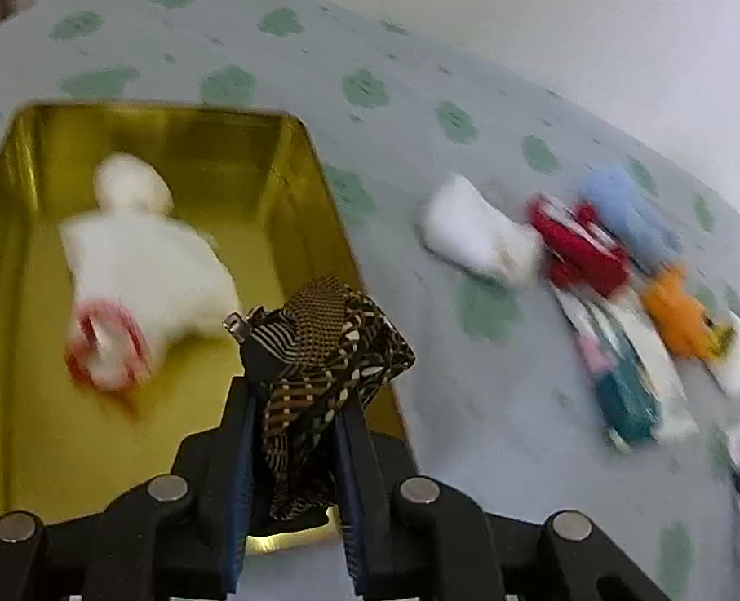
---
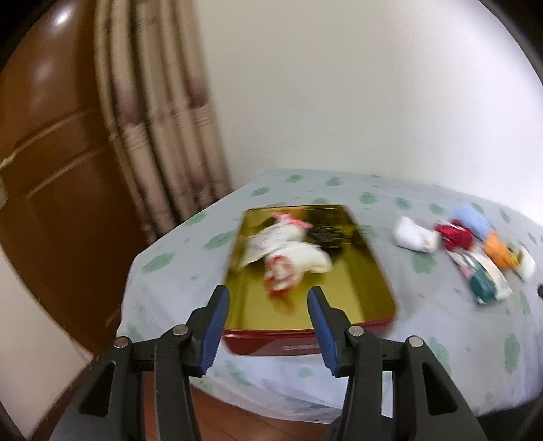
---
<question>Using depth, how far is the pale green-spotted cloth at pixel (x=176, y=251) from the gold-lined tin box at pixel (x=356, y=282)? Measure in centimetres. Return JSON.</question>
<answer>{"result_cm": 31.8}</answer>
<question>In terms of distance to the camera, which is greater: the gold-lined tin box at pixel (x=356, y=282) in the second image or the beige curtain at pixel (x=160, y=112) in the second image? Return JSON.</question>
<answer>{"result": "beige curtain"}</answer>
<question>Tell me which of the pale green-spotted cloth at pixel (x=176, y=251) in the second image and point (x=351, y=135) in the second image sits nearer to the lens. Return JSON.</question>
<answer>{"result": "pale green-spotted cloth at pixel (x=176, y=251) in the second image"}</answer>
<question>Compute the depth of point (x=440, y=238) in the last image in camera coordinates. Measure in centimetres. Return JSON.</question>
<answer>{"result_cm": 30.2}</answer>
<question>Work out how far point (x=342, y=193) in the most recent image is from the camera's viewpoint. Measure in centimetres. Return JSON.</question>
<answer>{"result_cm": 51.0}</answer>
